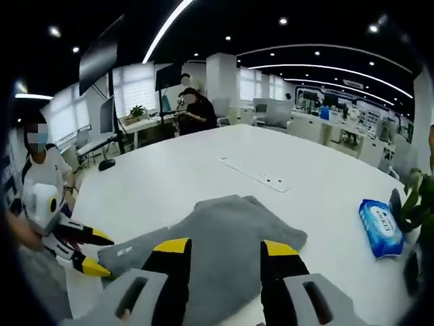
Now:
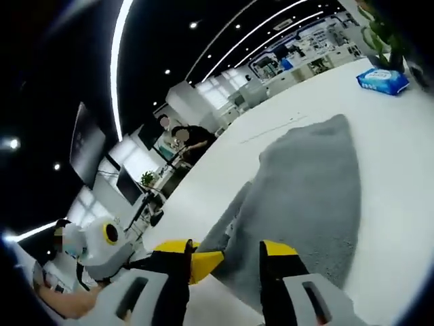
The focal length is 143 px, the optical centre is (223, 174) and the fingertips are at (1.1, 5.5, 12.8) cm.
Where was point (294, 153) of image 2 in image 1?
[219, 232]
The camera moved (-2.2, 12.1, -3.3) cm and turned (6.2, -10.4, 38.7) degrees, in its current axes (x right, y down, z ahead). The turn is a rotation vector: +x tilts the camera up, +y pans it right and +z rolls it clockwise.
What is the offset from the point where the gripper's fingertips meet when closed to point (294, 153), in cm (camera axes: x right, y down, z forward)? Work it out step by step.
Match in image 1: (219, 232)
Lens distortion: too large to triangulate
Depth by eye ≈ 22.2 cm
Right of the camera ≈ 12.1 cm
Down from the camera ≈ -3.6 cm
From the fingertips = (right, down, depth) - fingertips = (12.1, -3.6, 22.2) - (1.1, 5.5, 12.8) = (11.0, -9.1, 9.4) cm
Between the fingers? no
